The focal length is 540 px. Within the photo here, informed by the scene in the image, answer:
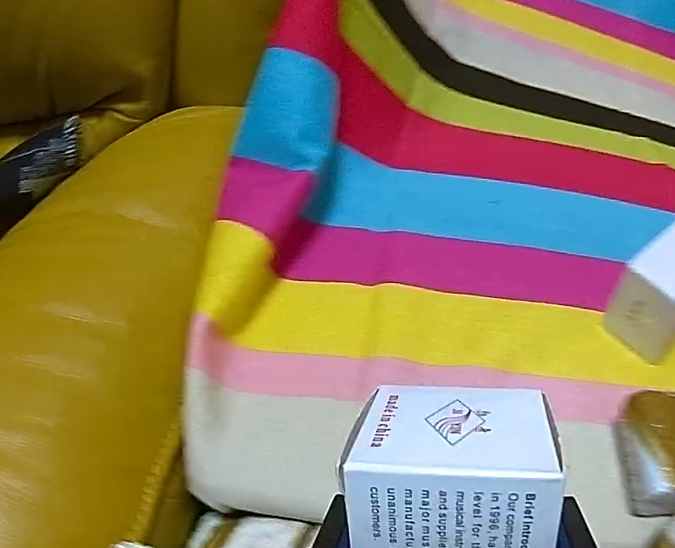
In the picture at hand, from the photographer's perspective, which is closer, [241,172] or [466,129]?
[241,172]

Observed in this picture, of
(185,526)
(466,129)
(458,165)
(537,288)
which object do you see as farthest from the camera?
(466,129)

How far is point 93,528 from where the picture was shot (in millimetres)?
167

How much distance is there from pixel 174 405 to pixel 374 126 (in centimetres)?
21.8

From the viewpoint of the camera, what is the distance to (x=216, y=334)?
22.7 cm

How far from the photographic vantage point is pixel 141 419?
0.672 feet

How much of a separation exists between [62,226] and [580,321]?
0.28 m

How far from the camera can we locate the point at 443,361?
0.748ft

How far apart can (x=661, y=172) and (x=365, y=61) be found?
22.9 cm

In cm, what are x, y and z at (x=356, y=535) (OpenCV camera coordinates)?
(0.2, 4.9, 9.4)

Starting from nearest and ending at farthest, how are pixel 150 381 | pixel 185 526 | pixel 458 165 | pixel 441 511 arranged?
pixel 441 511 → pixel 185 526 → pixel 150 381 → pixel 458 165

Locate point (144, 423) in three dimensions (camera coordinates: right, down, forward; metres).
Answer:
(-0.081, 0.057, 0.205)

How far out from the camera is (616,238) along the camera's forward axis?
11.31 inches

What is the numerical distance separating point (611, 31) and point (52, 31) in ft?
1.68

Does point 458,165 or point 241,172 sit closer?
point 241,172

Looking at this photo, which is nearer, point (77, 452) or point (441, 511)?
point (441, 511)

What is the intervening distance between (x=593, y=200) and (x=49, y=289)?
31.4 centimetres

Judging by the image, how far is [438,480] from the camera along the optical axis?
0.289 ft

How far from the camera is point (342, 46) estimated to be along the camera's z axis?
1.057 ft

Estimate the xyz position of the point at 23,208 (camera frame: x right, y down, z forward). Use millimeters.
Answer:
(-209, -51, 313)

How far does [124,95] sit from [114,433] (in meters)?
0.26

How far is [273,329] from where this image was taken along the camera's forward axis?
0.798ft

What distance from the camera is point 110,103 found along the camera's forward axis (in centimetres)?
35.7
